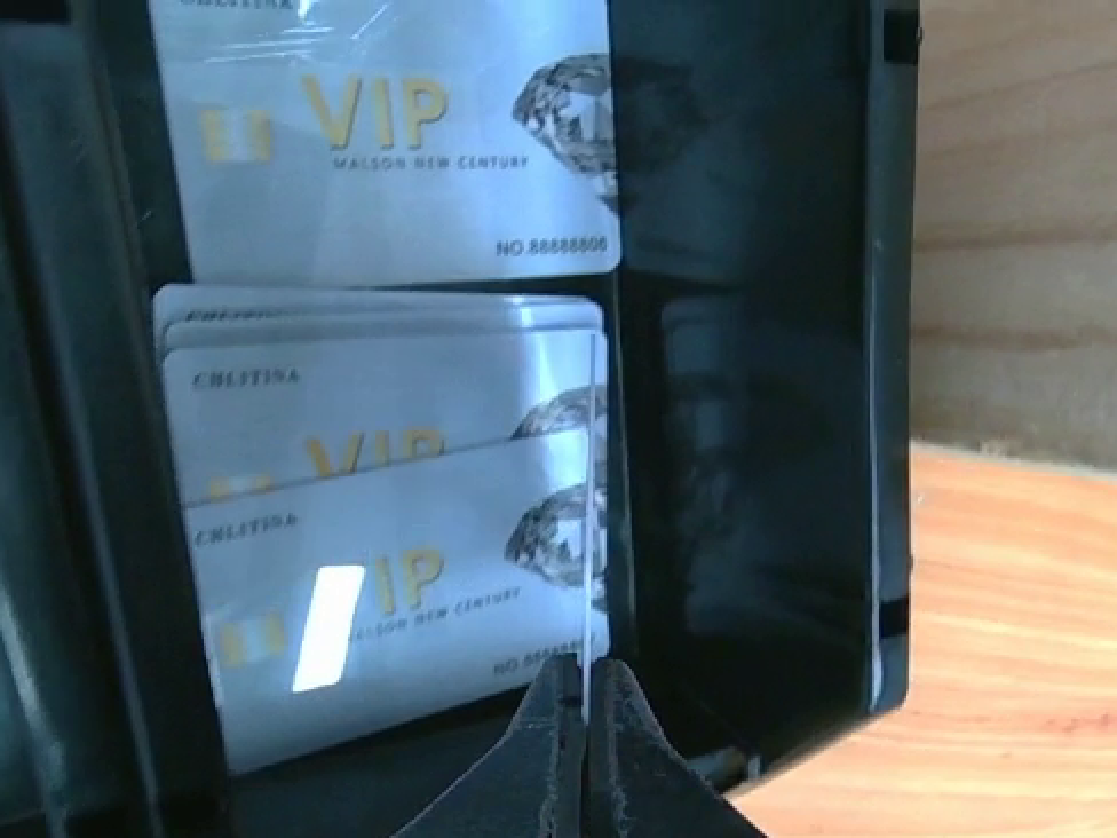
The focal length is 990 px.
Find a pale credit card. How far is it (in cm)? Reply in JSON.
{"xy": [397, 582], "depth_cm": 19.6}
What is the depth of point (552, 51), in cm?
19.3
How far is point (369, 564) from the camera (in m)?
0.193
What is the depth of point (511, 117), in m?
0.192
